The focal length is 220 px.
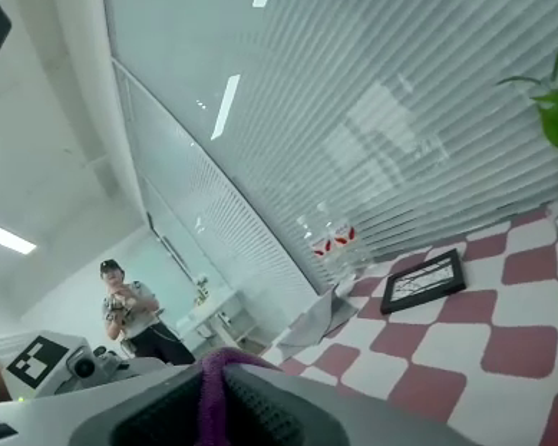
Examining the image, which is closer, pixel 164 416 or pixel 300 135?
pixel 164 416

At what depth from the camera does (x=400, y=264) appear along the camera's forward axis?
0.511m

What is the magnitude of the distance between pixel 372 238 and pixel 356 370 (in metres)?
0.404

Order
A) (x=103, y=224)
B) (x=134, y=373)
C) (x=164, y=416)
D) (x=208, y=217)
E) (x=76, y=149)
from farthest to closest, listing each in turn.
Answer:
(x=103, y=224) → (x=76, y=149) → (x=208, y=217) → (x=134, y=373) → (x=164, y=416)

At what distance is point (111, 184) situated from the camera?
2.932 metres

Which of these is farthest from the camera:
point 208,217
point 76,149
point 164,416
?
point 76,149

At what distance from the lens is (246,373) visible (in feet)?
0.273

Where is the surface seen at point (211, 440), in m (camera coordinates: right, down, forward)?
(-0.024, 0.100, 0.067)

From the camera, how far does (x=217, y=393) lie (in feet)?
0.264

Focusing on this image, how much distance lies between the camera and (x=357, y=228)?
25.50 inches

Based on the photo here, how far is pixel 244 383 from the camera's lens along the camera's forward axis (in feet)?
0.247

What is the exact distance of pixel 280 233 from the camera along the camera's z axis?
0.930 m

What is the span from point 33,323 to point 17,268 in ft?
3.375

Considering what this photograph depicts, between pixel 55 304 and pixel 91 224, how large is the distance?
5.125ft

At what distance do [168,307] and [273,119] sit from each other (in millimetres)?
3393

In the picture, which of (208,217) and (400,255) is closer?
(400,255)

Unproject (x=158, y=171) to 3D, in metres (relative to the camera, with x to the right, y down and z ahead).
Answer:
(-0.940, -0.448, 1.559)

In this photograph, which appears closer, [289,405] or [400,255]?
[289,405]

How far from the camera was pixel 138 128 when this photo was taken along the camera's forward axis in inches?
53.51

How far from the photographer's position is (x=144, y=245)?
124.87 inches

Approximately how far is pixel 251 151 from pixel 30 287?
4.322m

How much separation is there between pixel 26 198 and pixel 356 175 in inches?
140.64

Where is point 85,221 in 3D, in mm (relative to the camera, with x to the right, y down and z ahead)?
(-3279, -144, 2788)
